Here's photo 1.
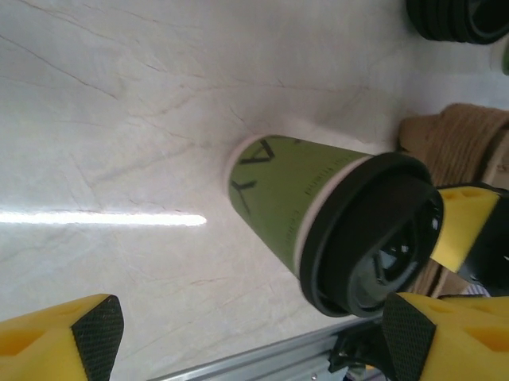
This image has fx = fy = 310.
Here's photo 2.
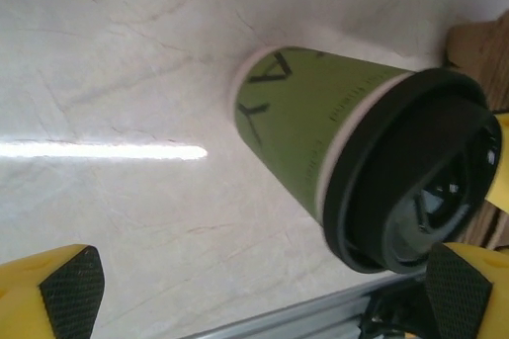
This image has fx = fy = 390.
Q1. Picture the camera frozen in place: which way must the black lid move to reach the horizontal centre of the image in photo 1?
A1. left

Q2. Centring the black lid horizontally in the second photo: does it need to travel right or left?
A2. left

